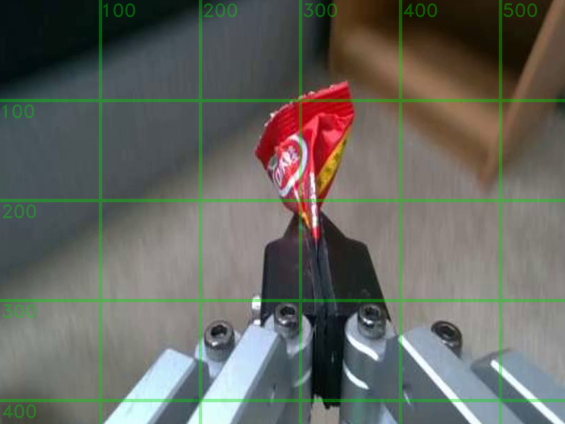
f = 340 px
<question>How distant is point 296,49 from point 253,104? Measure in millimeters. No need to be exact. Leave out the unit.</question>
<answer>121</answer>
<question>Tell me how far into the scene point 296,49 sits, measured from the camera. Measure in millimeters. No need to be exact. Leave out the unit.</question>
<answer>669</answer>
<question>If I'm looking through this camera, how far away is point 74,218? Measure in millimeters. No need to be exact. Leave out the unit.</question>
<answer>507</answer>
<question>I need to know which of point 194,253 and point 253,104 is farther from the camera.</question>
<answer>point 253,104</answer>
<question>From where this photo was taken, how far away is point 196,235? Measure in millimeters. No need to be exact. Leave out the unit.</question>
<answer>536</answer>
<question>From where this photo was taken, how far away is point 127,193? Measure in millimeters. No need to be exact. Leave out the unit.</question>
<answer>543</answer>
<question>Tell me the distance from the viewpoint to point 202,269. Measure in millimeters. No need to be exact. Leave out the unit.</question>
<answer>505</answer>
